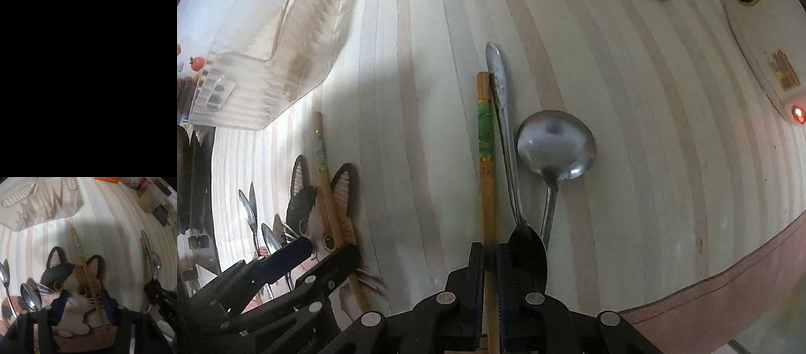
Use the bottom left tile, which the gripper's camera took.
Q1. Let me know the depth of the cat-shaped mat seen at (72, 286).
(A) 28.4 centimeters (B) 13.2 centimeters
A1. B

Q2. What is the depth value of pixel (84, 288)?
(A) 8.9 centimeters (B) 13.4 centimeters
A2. B

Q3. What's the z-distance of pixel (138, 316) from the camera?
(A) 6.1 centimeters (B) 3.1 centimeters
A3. A

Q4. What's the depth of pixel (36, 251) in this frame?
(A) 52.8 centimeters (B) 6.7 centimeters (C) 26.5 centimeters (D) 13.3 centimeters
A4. D

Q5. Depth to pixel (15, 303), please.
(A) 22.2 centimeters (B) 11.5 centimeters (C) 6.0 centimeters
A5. B

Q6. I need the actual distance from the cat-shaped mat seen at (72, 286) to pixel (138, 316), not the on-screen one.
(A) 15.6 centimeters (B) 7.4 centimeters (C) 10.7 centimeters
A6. C

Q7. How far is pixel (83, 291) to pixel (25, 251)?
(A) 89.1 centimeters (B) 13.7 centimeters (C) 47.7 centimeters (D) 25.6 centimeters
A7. B

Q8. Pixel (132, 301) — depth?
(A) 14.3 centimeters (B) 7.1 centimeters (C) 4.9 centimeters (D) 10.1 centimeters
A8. A

